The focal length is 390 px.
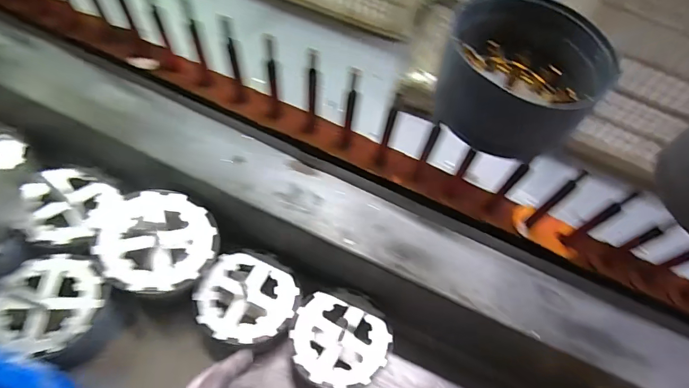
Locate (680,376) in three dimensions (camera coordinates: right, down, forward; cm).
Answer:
(43.0, 23.2, 47.1)

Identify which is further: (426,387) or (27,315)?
(426,387)

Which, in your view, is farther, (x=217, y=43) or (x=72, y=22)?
(x=72, y=22)

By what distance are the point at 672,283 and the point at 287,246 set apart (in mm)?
522

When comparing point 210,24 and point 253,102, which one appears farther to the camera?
point 253,102

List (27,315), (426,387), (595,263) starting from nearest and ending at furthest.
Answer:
(595,263)
(27,315)
(426,387)

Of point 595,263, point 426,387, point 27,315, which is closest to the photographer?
point 595,263

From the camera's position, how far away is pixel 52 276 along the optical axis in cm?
53.9

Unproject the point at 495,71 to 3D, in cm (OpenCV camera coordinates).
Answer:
(15.0, -12.1, 38.0)

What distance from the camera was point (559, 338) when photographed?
1.508 feet

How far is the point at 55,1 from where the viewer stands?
582 millimetres

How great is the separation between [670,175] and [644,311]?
9.85 inches

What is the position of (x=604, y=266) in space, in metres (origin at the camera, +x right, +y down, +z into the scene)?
(0.324, 0.090, 0.467)

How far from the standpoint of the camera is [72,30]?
0.60 m

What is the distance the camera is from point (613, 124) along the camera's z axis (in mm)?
538

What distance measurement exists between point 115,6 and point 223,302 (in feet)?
1.32

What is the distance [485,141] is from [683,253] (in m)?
0.30

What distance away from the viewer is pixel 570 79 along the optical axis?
35.6 cm

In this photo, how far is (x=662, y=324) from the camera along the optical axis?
1.519ft

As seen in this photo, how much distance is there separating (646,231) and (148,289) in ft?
1.92

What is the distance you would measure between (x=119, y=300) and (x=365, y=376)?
1.158ft

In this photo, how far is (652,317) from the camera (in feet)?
1.54

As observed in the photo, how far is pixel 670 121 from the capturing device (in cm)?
47.7
